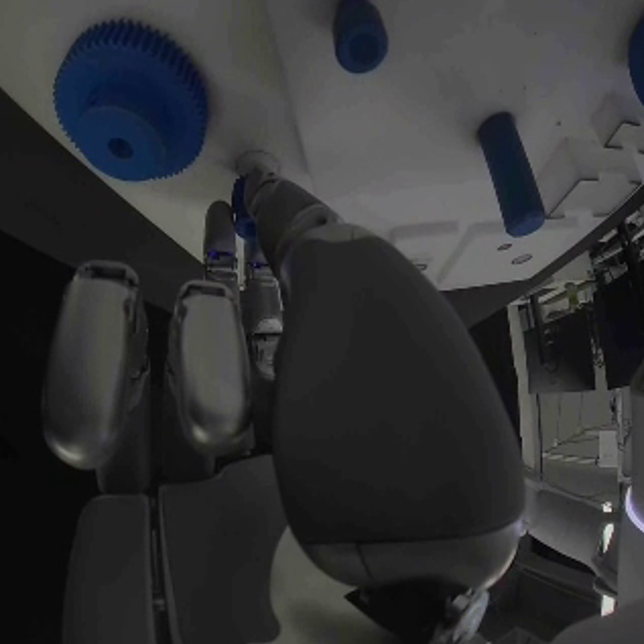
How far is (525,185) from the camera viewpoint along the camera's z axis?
0.257 ft

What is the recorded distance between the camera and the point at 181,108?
0.244 feet

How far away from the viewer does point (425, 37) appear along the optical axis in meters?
0.06

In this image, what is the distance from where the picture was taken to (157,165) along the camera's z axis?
8.6cm

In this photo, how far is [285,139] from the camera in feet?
0.36

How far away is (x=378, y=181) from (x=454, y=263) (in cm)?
15.1

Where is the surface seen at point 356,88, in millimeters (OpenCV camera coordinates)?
(13, -61, 76)

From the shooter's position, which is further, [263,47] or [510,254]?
[510,254]

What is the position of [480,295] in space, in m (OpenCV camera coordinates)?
(0.253, -0.029, 0.396)

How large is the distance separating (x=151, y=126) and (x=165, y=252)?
150 millimetres

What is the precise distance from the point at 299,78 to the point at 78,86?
0.08 meters

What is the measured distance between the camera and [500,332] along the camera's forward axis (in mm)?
1378

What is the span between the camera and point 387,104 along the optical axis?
0.271 feet

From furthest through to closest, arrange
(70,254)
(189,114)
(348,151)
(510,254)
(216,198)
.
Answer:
(510,254)
(70,254)
(216,198)
(348,151)
(189,114)

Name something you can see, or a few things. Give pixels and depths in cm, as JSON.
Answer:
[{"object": "blue gear", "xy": [129, 96], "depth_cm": 6.0}]

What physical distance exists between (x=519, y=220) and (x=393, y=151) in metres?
0.06

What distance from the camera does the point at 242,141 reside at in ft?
0.35

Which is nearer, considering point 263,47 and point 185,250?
point 263,47
